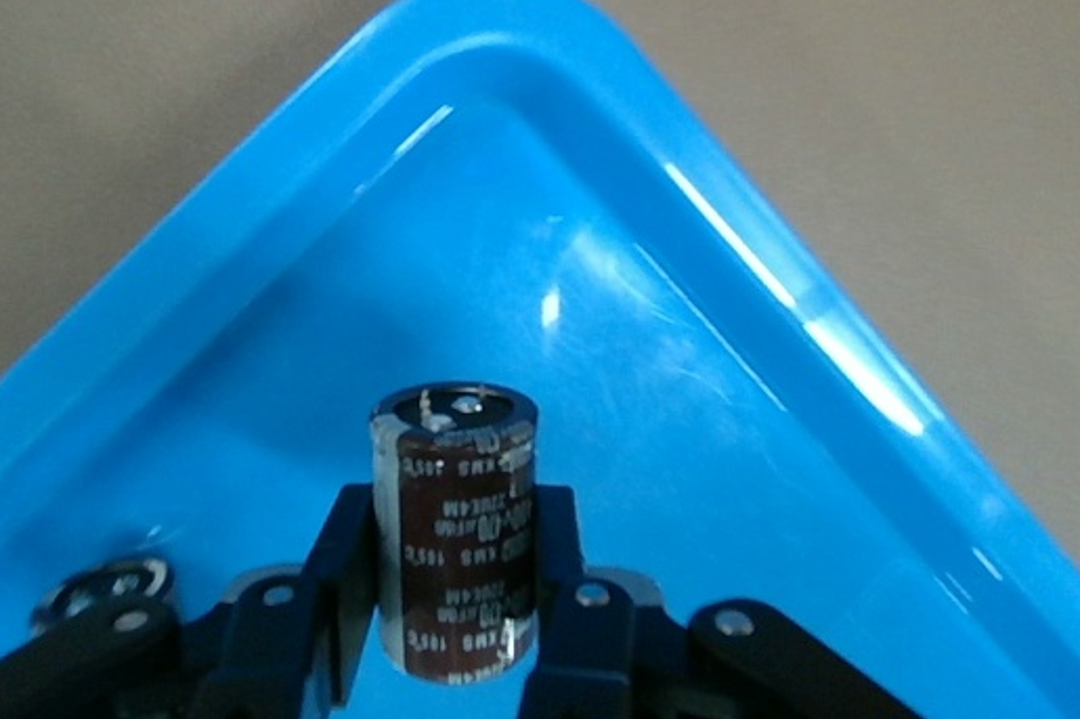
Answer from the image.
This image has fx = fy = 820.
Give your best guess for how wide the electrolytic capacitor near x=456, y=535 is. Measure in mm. 27 mm.
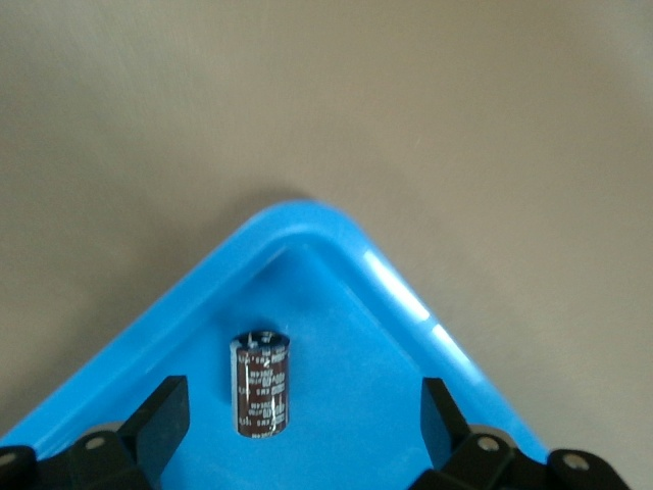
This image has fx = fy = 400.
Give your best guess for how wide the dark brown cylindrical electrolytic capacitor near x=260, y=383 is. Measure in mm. 29 mm.
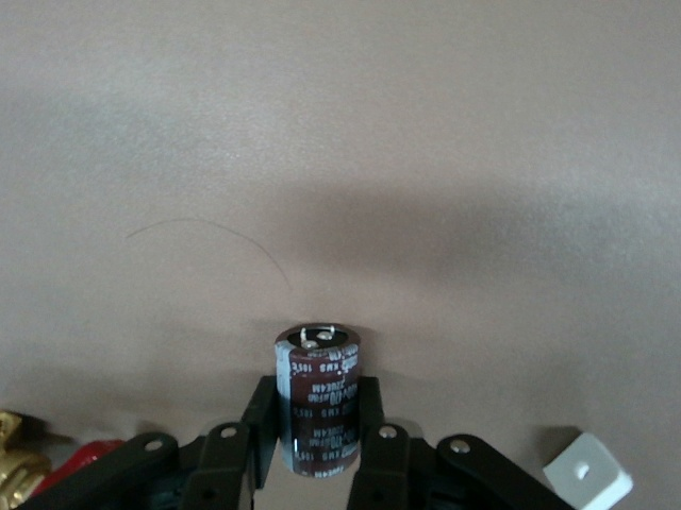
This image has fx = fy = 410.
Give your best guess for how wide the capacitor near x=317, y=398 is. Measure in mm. 27 mm.
